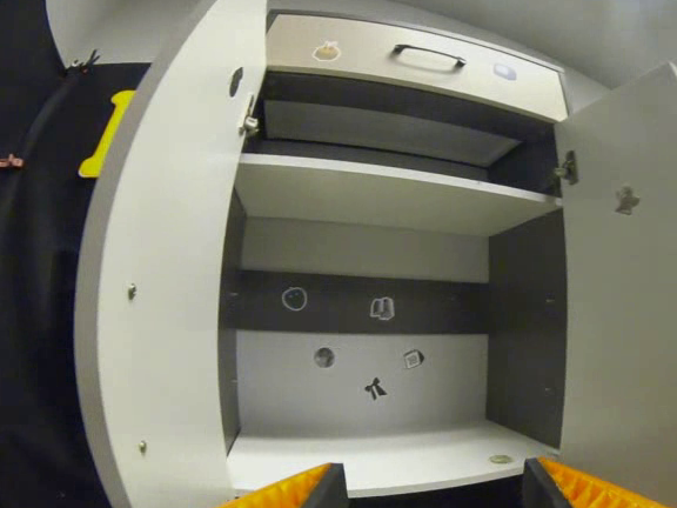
Which object has the greater depth, the spot at x=156, y=95 or the spot at x=175, y=169? spot at x=175, y=169
Which object has the greater depth, the spot at x=676, y=373 or the spot at x=246, y=365? spot at x=246, y=365
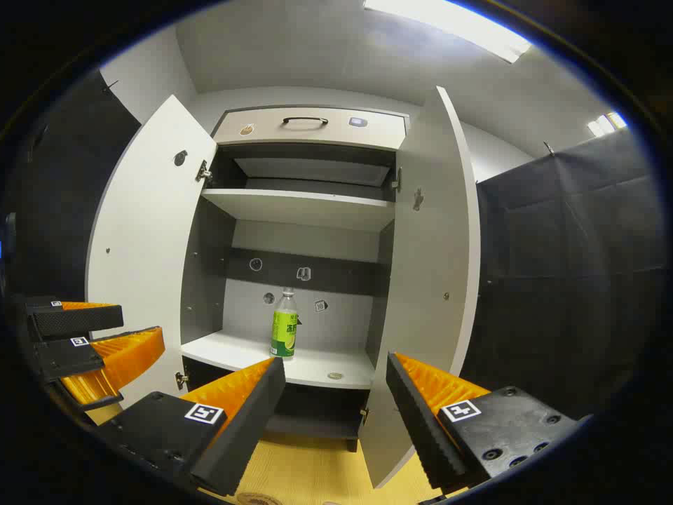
Which object has the greater depth, the spot at x=375, y=102 or the spot at x=369, y=212? spot at x=375, y=102
Which object has the greater depth, the spot at x=426, y=141 or the spot at x=291, y=421? spot at x=291, y=421
